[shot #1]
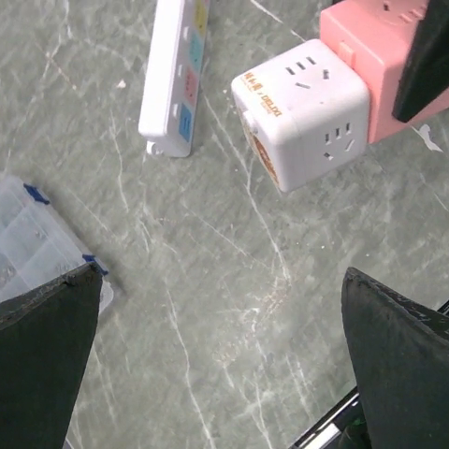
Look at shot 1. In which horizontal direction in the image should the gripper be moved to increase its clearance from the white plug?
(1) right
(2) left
2
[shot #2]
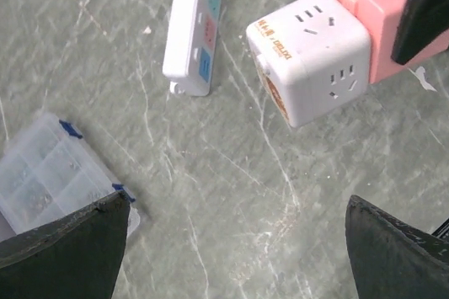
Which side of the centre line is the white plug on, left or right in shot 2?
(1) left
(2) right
2
